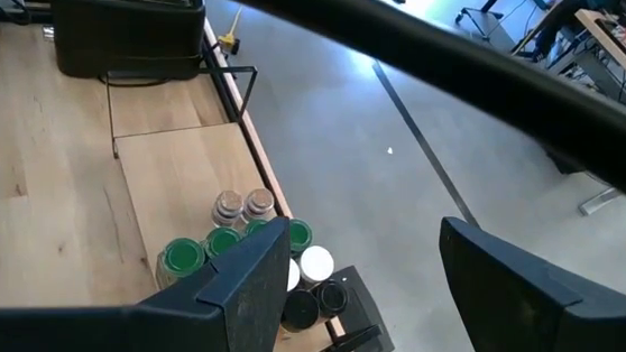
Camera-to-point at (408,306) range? 5.1 feet
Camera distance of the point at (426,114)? 7.7 feet
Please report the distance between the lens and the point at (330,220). 5.4 feet
